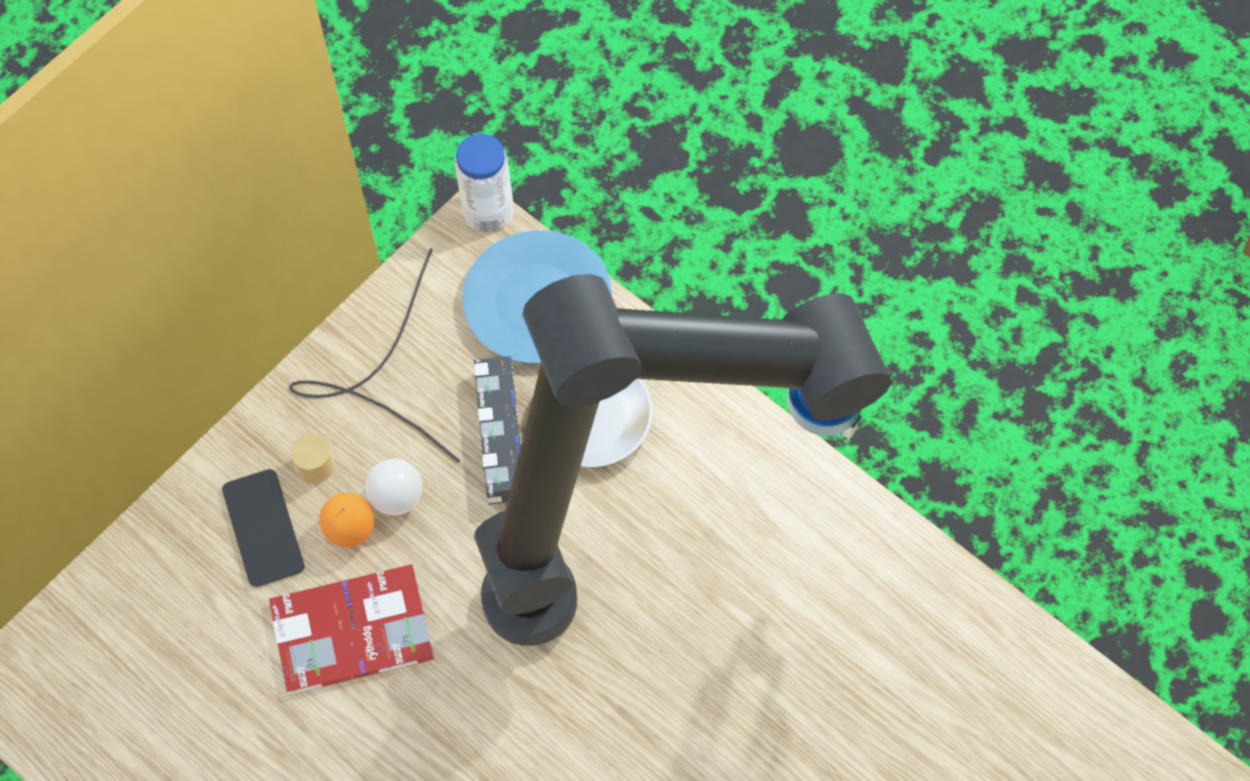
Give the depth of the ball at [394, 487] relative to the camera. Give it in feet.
I'd estimate 8.9 feet.
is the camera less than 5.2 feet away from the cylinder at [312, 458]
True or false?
False
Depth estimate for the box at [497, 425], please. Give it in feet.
Somewhere near 9.1 feet.
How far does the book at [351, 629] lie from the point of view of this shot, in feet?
Around 8.8 feet.
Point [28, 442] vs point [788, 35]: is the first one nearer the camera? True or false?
True
